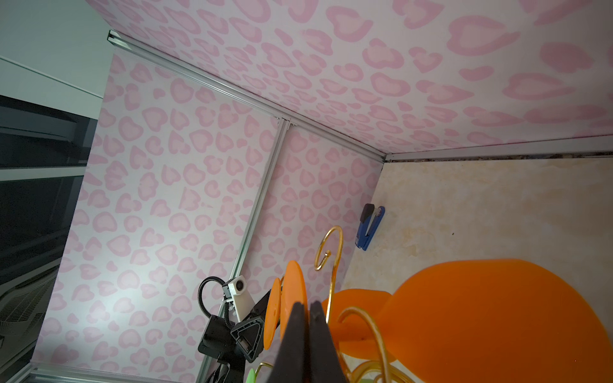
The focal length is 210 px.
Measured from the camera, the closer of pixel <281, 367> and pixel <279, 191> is pixel <281, 367>.
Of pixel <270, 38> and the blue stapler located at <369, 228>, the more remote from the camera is the blue stapler located at <369, 228>.
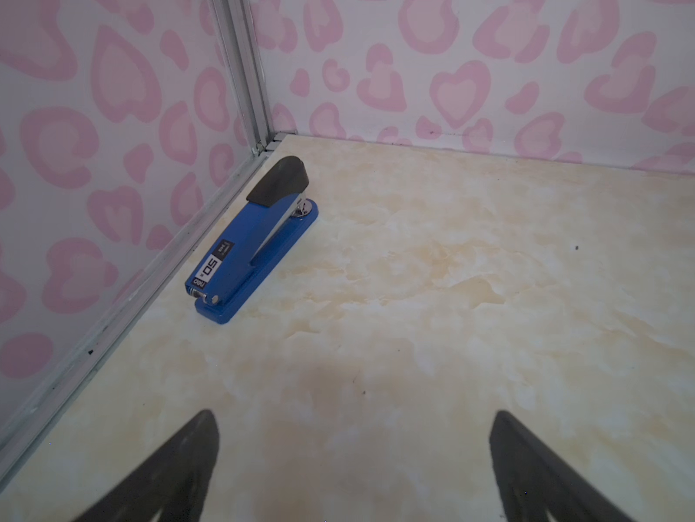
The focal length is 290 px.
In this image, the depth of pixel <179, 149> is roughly 13.8 in.
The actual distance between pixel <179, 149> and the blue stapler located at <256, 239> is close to 7.8 in.
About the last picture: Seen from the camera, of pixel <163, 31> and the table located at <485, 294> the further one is pixel <163, 31>.
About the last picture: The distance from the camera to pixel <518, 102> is 14.6 in.
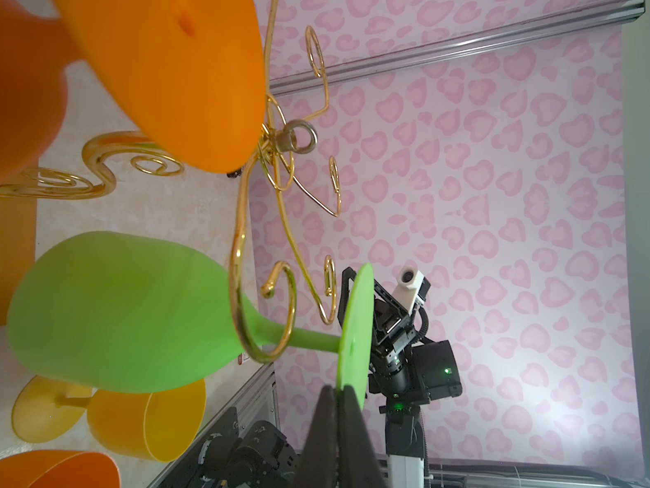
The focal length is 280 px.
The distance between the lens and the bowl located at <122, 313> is 5.2 in.
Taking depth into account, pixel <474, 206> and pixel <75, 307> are 30.4 in apart.
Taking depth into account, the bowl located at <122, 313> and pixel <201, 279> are 1.4 in apart.
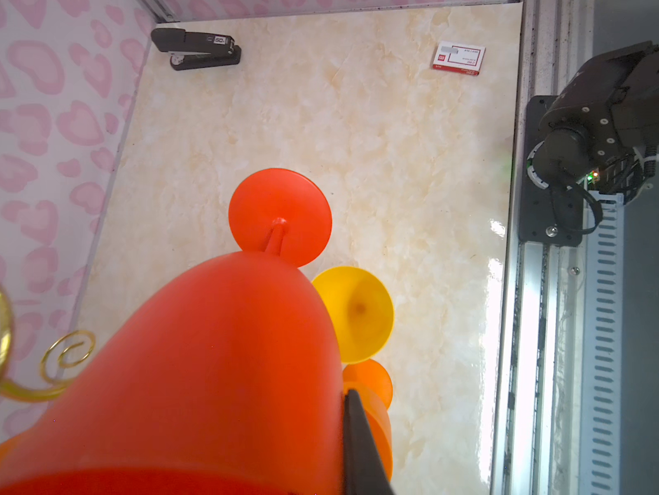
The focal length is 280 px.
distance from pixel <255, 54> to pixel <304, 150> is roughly 8.6 in
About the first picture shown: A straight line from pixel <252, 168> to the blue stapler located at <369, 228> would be 17.9 in long.
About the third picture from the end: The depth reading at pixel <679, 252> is 10.4 in.
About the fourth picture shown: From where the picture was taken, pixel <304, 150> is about 18.5 in away.
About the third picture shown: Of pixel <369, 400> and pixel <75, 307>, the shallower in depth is pixel <75, 307>.
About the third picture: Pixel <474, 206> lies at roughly 27.7 in from the camera.
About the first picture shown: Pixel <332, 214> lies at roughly 33.7 in from the camera.
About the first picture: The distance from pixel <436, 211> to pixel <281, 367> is 21.4 in.
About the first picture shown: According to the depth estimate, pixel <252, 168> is 30.6 in from the camera.
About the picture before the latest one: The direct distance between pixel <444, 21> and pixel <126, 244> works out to 29.2 in.
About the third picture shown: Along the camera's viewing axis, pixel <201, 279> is 5.8 in out.
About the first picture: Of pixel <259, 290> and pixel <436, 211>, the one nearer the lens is pixel <436, 211>.
